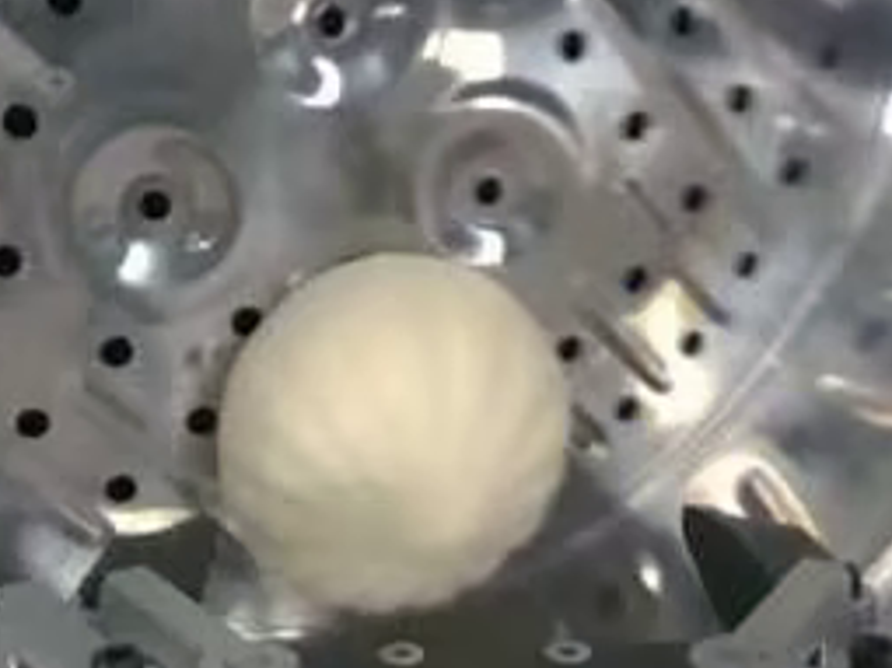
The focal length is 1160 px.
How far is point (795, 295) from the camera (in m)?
0.281
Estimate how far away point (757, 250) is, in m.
0.278
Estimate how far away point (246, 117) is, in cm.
23.5
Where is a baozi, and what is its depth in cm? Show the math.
Pixel: (397, 445)
Edges: (391, 253), (391, 613)
Span in pixels = 613 - 253 = 360 px
Real span ≈ 7.5 cm
Distance from the camera = focal length * real span / span in pixels = 1160 * 7.5 / 360 = 24.2 cm
